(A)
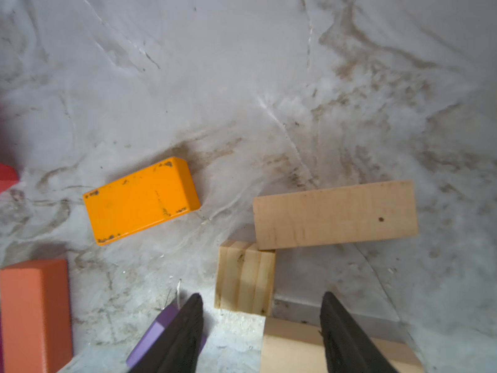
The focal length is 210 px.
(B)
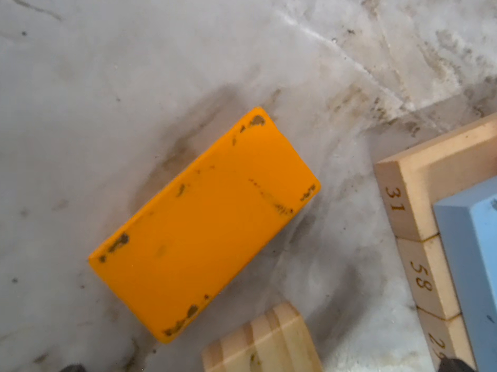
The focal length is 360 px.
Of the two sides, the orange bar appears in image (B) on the left.
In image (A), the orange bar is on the left.
